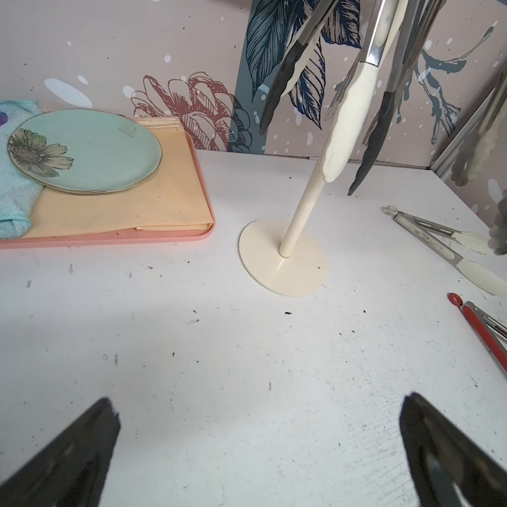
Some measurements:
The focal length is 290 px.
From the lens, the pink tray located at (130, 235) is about 36.6 centimetres away.
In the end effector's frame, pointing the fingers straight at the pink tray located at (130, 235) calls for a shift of 15.9 centimetres left and 6.4 centimetres down.
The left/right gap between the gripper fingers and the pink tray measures 15.9 centimetres left.
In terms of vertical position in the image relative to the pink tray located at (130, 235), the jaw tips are further down.
